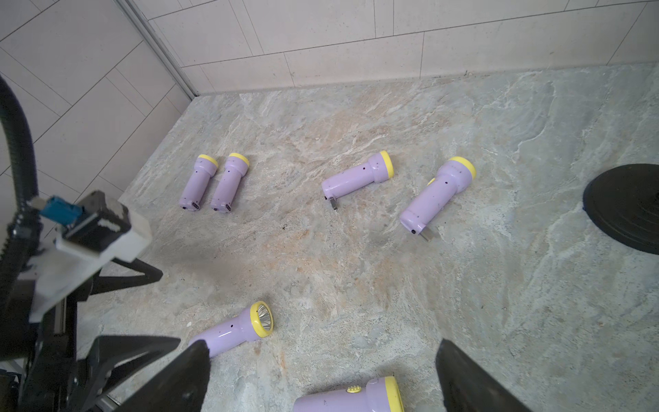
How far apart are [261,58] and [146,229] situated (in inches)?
23.44

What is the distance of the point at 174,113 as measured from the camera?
790mm

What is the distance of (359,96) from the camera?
1.791 feet

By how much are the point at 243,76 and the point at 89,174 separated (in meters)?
0.491

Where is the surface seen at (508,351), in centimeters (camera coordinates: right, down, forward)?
(21.4, 14.0, 26.0)

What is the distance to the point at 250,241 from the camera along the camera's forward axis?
43.3 centimetres

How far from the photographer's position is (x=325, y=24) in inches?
20.06

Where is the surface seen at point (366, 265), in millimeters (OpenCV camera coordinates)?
(71, 67, 350)

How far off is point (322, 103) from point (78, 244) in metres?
0.527

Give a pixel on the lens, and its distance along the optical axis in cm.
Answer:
(263, 319), 33.0 cm

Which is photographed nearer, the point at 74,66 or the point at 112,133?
the point at 74,66

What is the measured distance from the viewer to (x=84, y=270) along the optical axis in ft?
0.591

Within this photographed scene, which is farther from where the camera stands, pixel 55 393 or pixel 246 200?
pixel 246 200

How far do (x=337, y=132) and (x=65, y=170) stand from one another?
682mm

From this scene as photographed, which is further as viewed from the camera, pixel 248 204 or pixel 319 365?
pixel 248 204

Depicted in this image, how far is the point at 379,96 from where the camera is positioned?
0.526 m

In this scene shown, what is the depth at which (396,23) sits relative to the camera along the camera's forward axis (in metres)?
0.464

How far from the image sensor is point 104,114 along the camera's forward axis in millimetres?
629
